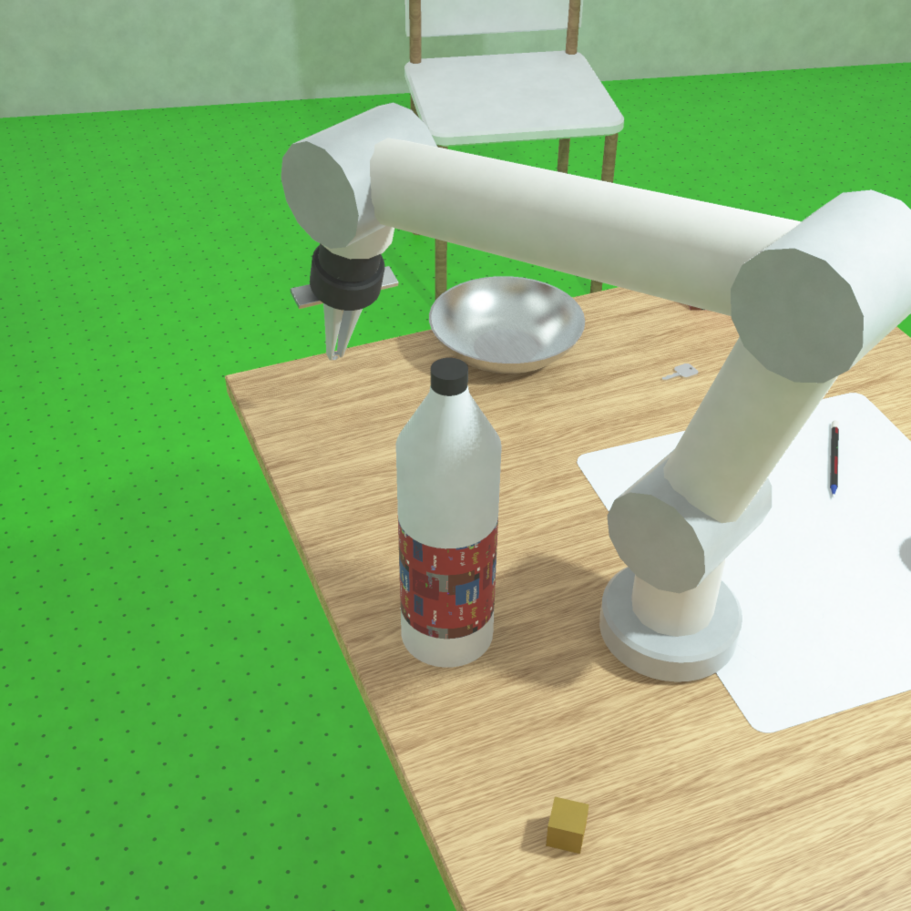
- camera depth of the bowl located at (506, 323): 1.5 meters
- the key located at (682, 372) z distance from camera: 1.5 meters
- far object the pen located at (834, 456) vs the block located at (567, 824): the pen
